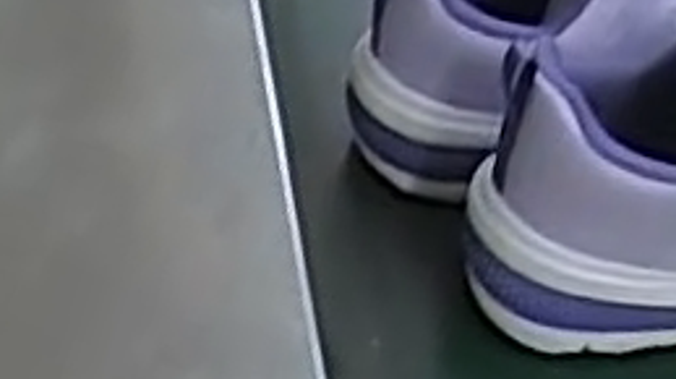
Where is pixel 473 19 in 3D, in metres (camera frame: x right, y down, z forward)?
(0.054, -0.068, 0.677)

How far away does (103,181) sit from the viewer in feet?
2.361

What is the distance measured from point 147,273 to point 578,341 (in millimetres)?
168

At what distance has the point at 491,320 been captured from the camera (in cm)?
65.3

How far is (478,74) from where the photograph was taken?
0.681 meters

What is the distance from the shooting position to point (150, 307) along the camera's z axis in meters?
0.640

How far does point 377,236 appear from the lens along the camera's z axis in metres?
0.706

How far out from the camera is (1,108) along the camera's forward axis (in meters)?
0.767

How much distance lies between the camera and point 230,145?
73.9 cm

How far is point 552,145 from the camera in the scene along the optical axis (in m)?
0.619

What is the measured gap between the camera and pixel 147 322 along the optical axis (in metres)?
0.634

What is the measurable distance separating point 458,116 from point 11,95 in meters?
0.214

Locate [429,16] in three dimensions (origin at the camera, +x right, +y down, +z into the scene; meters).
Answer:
(0.037, -0.069, 0.680)

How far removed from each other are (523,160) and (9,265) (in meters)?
0.205

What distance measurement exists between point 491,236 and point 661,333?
0.077 meters

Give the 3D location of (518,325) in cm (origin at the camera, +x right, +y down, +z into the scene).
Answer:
(7.0, 5.2, 65.0)
